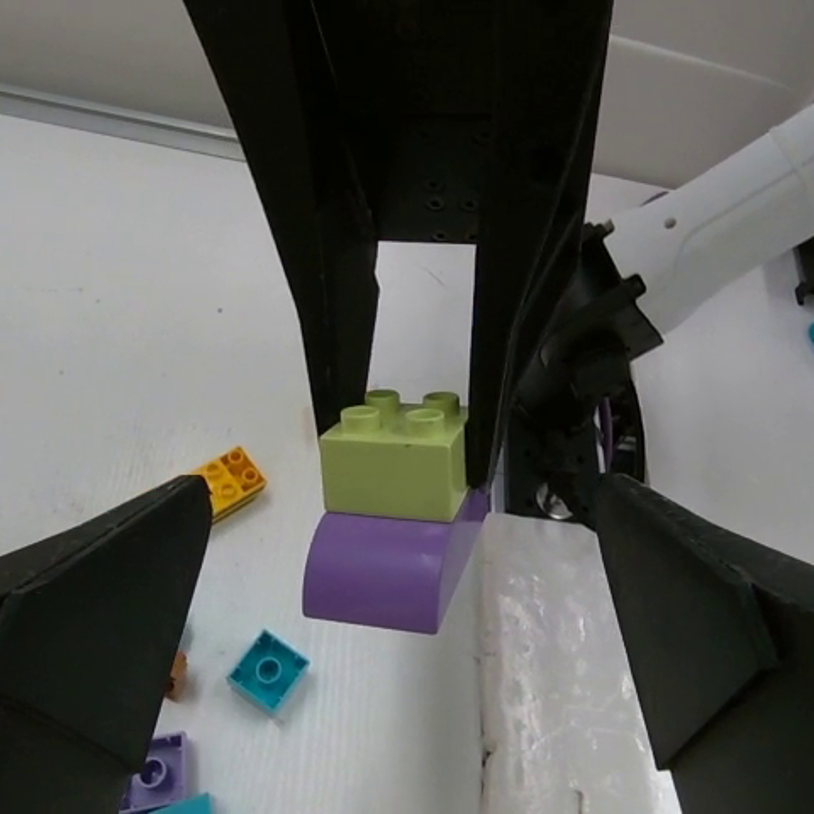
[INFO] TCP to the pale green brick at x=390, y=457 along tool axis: 0.3 inches
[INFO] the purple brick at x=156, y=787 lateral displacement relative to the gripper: 4.8 inches left
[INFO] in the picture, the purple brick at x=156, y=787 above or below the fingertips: below
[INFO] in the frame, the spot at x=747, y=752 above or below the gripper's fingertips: below
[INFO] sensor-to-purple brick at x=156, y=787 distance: 12.4 inches
